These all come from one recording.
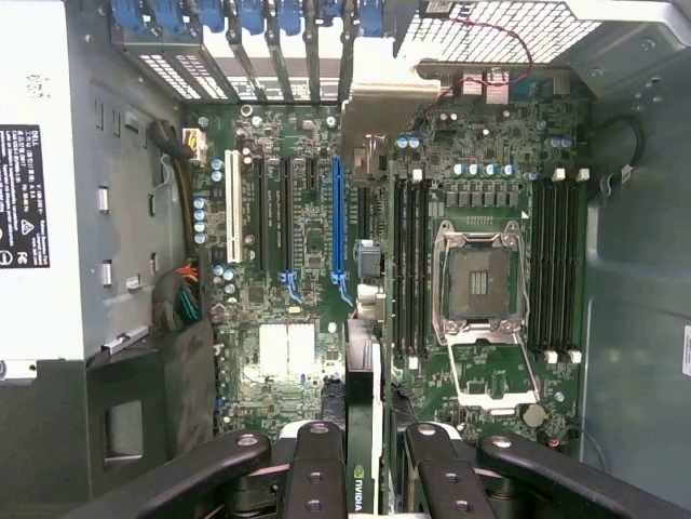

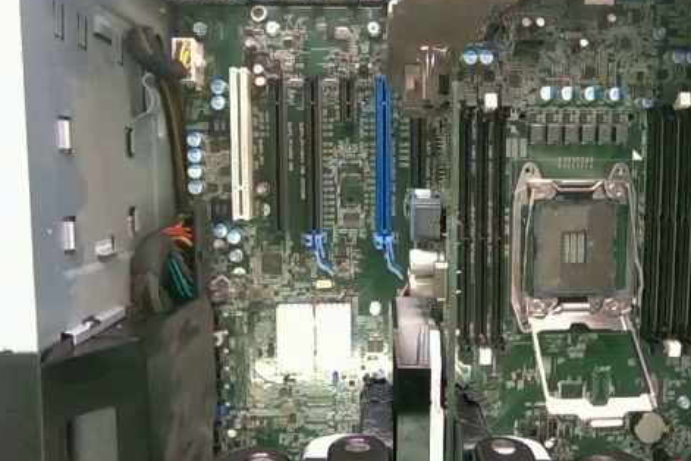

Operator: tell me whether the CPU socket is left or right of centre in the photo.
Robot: right
